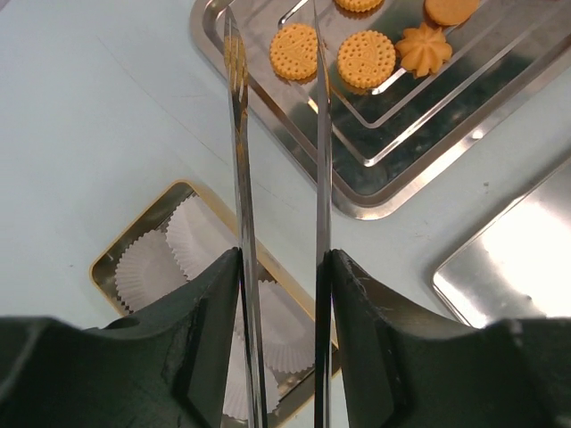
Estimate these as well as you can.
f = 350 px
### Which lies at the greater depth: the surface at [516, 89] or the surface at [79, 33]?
the surface at [79, 33]

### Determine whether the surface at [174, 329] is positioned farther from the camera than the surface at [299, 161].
no

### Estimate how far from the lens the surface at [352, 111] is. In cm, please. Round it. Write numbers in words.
thirty centimetres

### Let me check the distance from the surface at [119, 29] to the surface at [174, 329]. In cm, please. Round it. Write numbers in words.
thirty-six centimetres

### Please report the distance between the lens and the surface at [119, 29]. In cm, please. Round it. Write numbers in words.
thirty-three centimetres

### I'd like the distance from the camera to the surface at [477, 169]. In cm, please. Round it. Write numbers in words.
twenty-nine centimetres

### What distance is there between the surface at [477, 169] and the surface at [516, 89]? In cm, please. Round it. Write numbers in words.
seven centimetres

